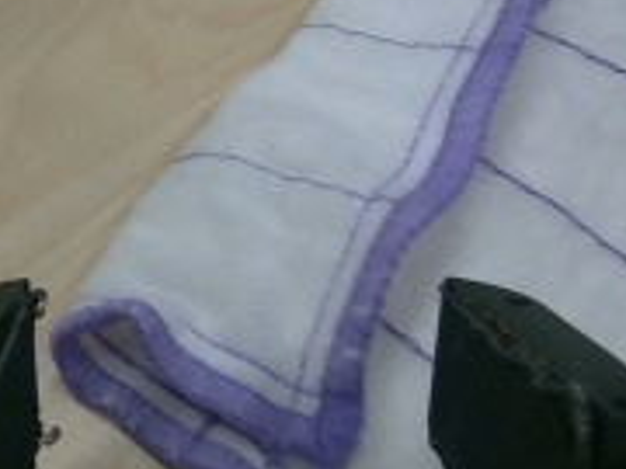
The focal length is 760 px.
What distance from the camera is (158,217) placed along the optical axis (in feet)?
0.476

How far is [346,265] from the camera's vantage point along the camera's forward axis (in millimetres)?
141

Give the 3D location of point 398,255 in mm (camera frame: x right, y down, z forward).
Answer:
(15, 4, 144)

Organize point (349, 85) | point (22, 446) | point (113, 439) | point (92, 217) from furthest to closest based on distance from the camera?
1. point (349, 85)
2. point (92, 217)
3. point (113, 439)
4. point (22, 446)

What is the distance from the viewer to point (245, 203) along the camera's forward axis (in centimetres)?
14.8

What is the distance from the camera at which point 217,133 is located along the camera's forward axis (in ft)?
0.522

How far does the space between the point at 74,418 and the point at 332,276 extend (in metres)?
0.052

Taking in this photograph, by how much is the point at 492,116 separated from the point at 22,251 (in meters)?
0.106

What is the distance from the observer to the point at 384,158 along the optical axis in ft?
0.513

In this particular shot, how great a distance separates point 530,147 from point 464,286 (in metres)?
0.083

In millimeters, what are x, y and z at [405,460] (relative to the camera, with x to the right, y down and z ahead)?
(15, 38, 131)

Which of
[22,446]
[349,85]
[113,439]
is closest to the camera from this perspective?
[22,446]

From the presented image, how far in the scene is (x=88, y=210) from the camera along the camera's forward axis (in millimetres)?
149

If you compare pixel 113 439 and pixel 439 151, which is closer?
pixel 113 439

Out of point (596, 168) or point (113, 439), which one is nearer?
point (113, 439)

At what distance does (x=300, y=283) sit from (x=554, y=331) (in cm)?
5.9

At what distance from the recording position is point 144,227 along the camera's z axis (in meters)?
0.144

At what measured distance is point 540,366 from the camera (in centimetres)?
8.0

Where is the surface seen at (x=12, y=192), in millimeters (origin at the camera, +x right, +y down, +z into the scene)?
(-62, -9, 149)

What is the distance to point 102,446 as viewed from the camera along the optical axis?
0.404 ft

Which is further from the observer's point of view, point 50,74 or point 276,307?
point 50,74

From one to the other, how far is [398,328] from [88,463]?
6.1cm
